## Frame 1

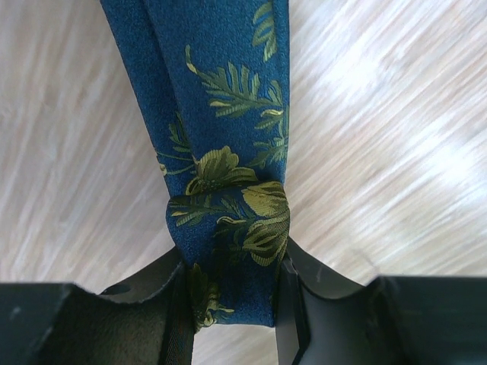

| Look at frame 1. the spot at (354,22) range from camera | 9.2 centimetres |
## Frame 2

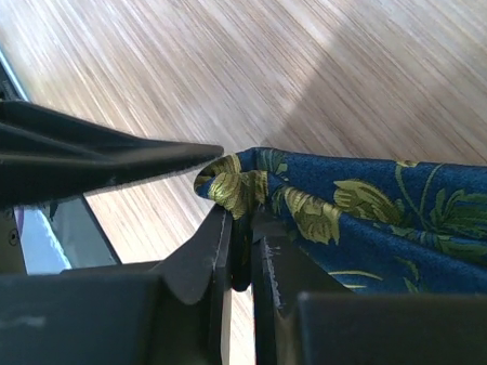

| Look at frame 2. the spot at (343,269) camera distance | 13.0 centimetres |
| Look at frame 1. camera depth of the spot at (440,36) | 9.5 centimetres |
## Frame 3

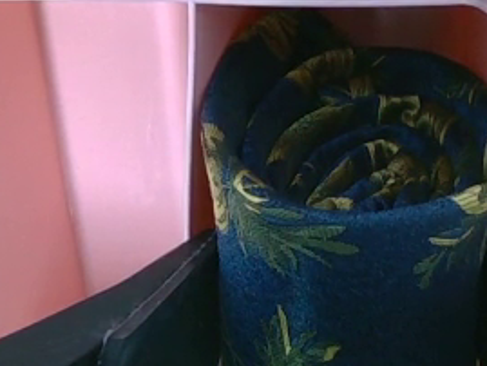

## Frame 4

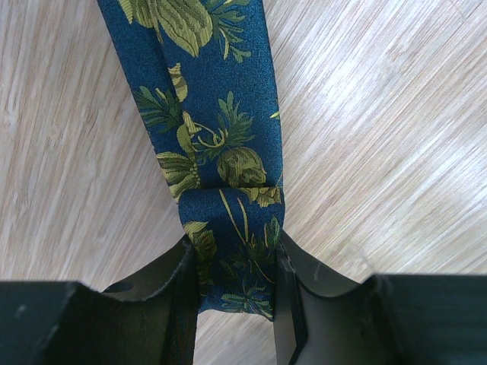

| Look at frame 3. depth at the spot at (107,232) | 22.9 centimetres |
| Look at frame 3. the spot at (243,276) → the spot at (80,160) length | 11.4 centimetres |
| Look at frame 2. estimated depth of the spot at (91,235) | 33.8 centimetres |
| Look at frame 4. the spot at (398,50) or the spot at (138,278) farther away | the spot at (398,50) |
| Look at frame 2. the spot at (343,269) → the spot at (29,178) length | 9.2 centimetres |
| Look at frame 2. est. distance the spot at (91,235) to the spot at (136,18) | 20.1 centimetres |
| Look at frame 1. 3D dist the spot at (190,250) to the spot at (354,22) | 8.9 centimetres |
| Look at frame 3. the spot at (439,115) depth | 12.8 centimetres |
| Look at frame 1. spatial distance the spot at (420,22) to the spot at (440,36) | 0.9 centimetres |
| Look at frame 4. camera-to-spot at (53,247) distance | 15.9 centimetres |
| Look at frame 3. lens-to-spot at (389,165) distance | 12.7 centimetres |
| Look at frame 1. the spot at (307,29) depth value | 9.3 centimetres |
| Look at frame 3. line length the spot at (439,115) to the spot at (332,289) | 4.1 centimetres |
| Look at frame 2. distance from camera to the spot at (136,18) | 18.9 centimetres |
